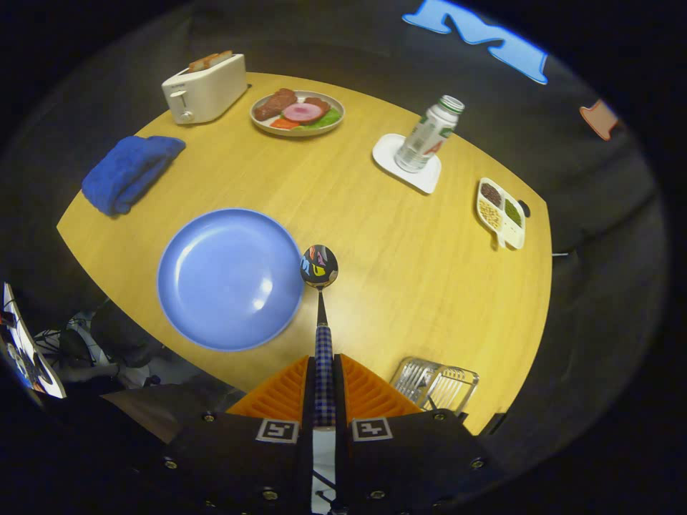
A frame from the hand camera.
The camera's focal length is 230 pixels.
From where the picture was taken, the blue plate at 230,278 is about 0.292 m away.
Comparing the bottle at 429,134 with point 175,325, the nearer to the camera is point 175,325.
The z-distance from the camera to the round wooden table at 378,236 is 0.367 m.
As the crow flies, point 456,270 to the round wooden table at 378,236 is 0.157 m.
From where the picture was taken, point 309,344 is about 0.293 m away.
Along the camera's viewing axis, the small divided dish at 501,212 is 0.436 m out.
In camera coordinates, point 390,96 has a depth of 0.514 m.
